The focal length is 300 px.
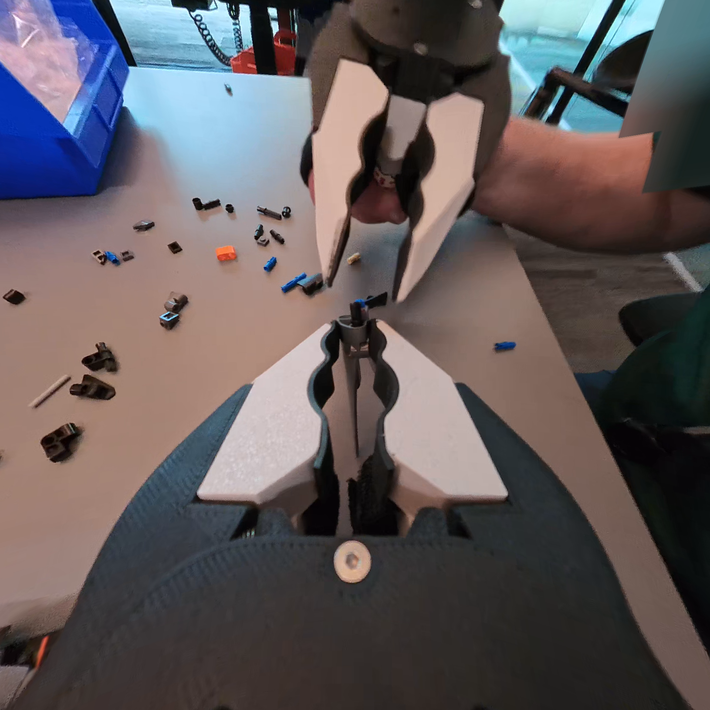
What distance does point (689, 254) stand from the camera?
151.8 centimetres

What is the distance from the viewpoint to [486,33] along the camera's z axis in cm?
14.1

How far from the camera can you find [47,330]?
8.15 inches

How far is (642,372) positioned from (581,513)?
0.856ft

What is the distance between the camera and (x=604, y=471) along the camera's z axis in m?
0.190

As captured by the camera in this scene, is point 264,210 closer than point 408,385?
No

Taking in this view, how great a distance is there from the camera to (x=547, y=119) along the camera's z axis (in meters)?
0.787

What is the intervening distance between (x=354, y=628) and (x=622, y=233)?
0.377 metres

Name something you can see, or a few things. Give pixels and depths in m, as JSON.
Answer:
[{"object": "blue bin", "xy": [47, 118], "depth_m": 0.219}, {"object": "grey table", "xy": [230, 154], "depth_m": 0.330}, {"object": "blue pin", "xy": [359, 303], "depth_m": 0.133}, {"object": "orange brick", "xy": [226, 253], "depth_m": 0.247}, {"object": "small grey lego assembly", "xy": [355, 334], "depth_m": 0.133}]

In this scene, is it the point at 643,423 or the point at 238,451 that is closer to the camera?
the point at 238,451

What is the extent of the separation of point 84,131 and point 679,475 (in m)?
0.512

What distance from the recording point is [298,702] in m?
0.037

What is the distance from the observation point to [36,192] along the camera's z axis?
26.4 cm

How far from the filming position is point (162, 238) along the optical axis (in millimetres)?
259

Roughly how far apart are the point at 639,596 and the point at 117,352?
34.2cm

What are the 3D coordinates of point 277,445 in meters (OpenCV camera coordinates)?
(-0.019, 0.022, 0.074)

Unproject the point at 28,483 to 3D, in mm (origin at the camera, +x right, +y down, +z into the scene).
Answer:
(-176, 69, 161)
